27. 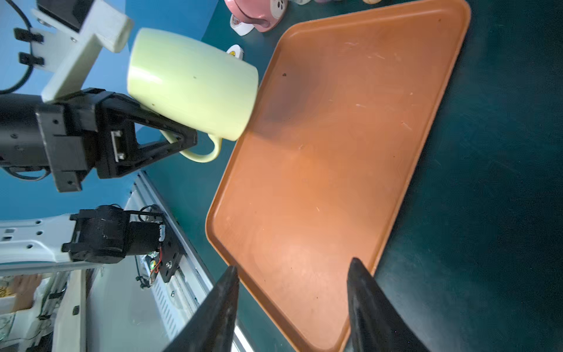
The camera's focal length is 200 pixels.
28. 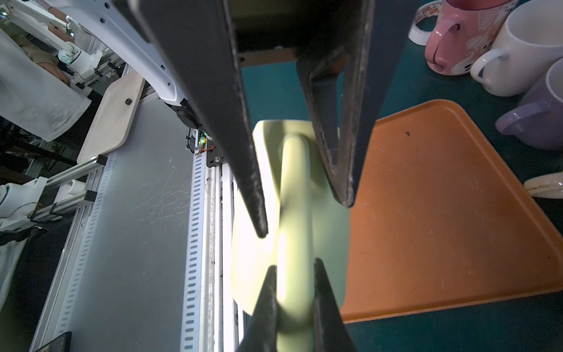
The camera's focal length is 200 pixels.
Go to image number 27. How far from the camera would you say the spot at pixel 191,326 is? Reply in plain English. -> Looks like 2.4 in.
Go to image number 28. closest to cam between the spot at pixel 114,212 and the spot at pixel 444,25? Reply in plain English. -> The spot at pixel 444,25 is the nearer one.
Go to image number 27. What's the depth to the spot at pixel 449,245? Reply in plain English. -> Estimated at 6.5 in.
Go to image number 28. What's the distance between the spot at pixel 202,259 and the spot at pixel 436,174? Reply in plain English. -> I'd say 17.8 in.
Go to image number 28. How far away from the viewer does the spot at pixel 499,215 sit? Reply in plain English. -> The spot at pixel 499,215 sits about 10.5 in away.
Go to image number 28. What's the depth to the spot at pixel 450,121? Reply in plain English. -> 13.2 in, roughly.
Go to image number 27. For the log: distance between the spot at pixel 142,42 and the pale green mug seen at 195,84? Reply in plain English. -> Roughly 2.0 in in a straight line.
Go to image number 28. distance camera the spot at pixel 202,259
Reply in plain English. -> Approximately 15.9 in.
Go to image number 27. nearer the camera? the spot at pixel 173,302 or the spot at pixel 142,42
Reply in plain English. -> That would be the spot at pixel 142,42.
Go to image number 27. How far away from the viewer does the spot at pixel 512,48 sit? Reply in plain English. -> Maybe 6.9 in.
